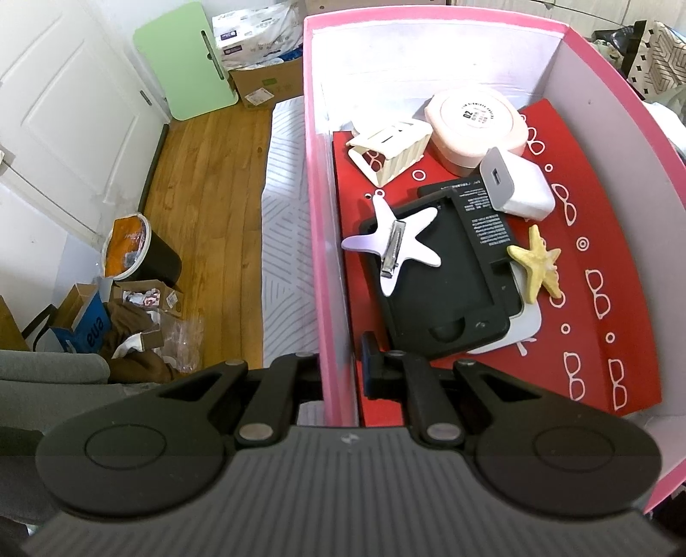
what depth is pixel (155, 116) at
126.7 centimeters, roughly.
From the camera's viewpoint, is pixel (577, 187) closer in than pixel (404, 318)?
Nope.
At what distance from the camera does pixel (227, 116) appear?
Maybe 131.5 centimeters.
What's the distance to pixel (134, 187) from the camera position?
I'd say 112.6 centimeters.
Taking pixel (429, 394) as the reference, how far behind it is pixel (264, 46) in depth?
The gap is 88.7 centimeters.
